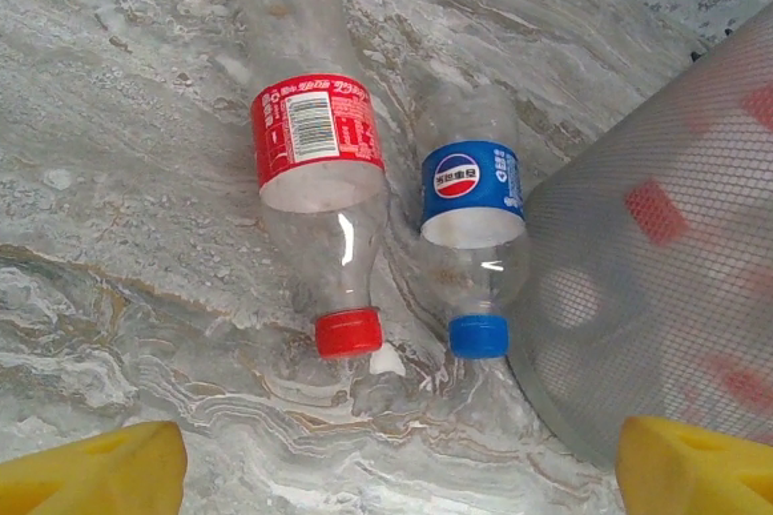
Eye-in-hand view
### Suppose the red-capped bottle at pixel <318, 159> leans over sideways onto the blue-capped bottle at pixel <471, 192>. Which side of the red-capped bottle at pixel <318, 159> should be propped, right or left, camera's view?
Right.

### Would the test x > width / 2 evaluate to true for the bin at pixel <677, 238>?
Yes.

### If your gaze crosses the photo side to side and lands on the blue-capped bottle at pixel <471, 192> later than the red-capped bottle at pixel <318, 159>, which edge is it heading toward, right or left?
Right.

